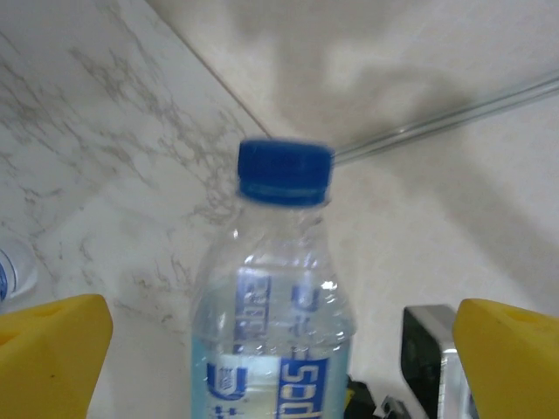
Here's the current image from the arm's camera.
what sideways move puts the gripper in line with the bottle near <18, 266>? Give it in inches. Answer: Just about 6 inches left.
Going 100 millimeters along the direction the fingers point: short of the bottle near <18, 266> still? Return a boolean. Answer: false
